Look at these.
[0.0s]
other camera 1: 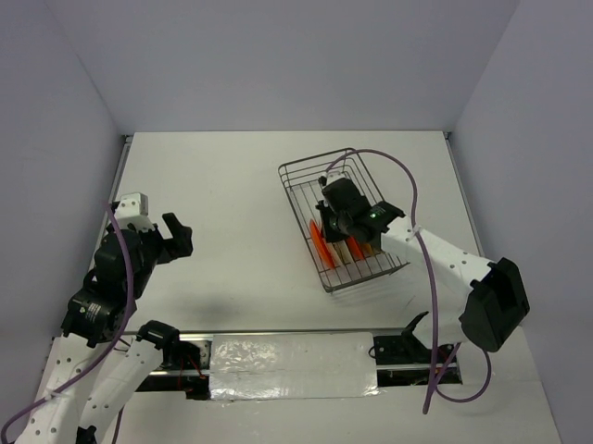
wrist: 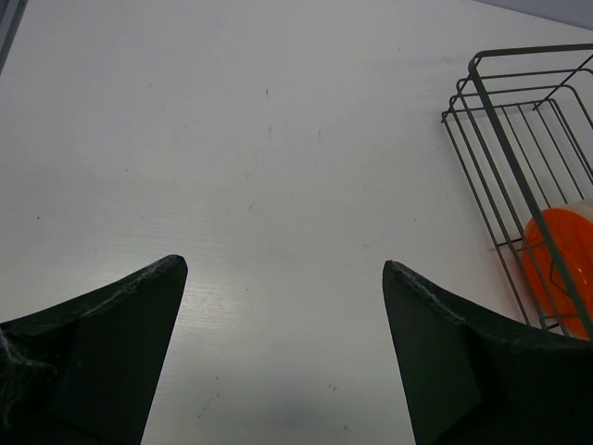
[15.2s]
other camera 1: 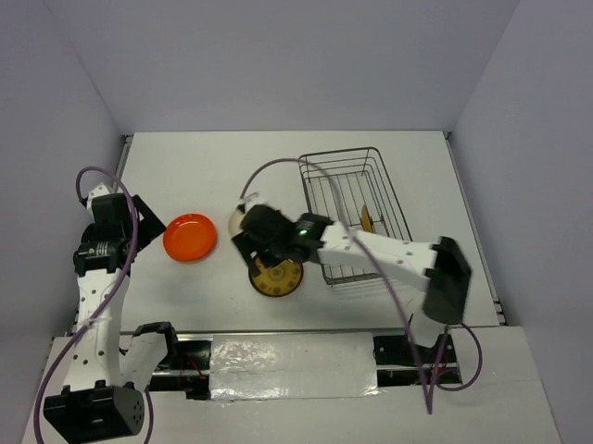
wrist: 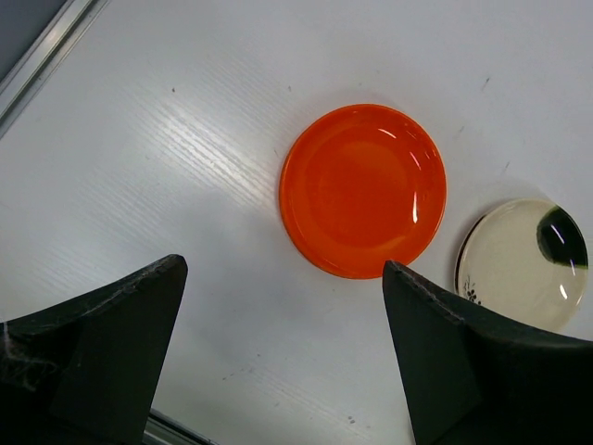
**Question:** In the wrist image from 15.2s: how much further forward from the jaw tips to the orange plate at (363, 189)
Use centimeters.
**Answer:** 15.3 cm

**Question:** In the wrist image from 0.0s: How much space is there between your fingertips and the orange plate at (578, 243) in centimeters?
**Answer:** 35.8 cm

